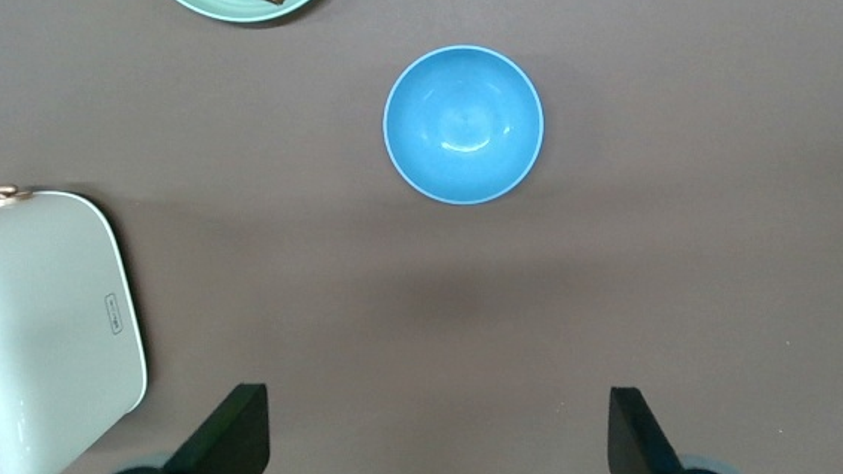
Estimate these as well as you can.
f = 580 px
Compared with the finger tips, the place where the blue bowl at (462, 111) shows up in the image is higher.
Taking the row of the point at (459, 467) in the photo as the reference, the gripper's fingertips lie above it.
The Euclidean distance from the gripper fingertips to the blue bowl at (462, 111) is 37.7cm.
